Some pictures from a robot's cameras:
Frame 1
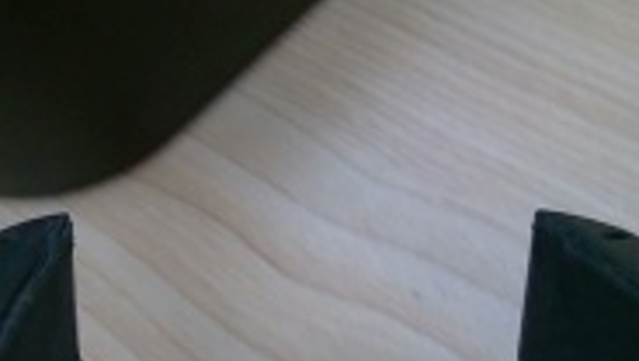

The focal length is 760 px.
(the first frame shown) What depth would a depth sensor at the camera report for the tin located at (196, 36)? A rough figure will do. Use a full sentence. Measured from the camera, the tin located at (196, 36) is 15 cm away.
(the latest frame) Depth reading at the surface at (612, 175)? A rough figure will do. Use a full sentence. The range from the camera to the surface at (612, 175) is 16 cm.
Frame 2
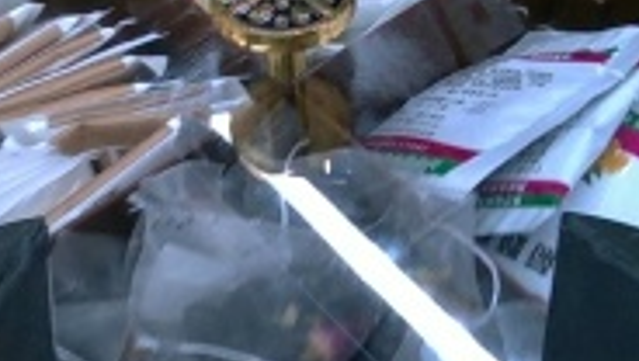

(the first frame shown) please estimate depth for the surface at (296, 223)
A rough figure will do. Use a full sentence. The range from the camera to the surface at (296, 223) is 15 cm.
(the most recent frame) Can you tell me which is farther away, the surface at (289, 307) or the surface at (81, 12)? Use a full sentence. For the surface at (289, 307) versus the surface at (81, 12), the deeper object is the surface at (81, 12).
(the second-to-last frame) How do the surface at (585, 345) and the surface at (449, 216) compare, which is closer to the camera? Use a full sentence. Of the surface at (585, 345) and the surface at (449, 216), the shallower in depth is the surface at (585, 345).
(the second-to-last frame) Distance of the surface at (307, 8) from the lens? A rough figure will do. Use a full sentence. The z-distance from the camera to the surface at (307, 8) is 18 cm.
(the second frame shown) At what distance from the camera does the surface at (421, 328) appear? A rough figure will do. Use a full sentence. Seen from the camera, the surface at (421, 328) lies at a depth of 15 cm.
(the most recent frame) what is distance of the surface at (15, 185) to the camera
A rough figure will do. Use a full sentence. Relative to the camera, the surface at (15, 185) sits at a depth of 18 cm.
